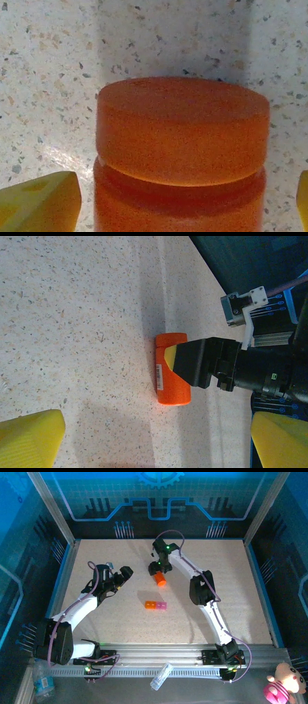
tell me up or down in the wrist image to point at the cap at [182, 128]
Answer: up
